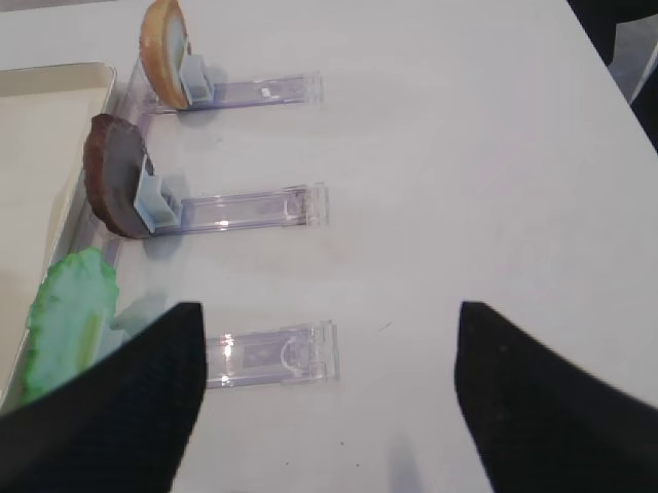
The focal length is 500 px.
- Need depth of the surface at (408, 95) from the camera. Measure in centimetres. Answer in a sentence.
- The distance between the lens and the surface at (408, 95) is 47.5 cm.
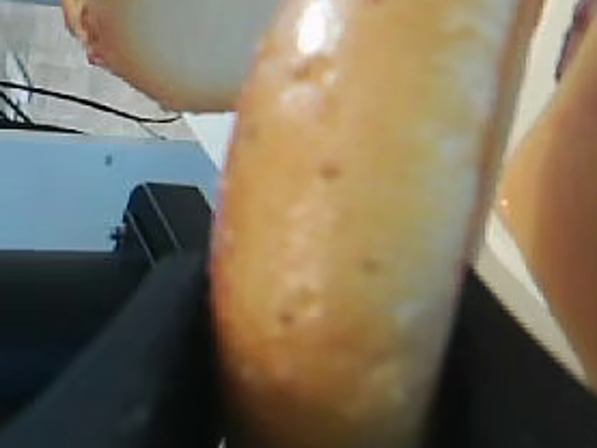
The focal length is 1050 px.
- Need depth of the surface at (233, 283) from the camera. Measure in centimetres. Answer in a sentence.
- The distance between the lens and the surface at (233, 283) is 10.0 cm.
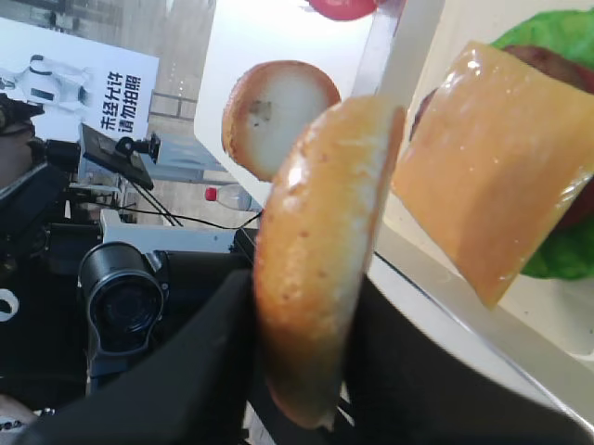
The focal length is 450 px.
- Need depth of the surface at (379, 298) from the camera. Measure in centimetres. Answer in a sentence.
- The distance between the lens and the surface at (379, 298) is 10.0 cm.
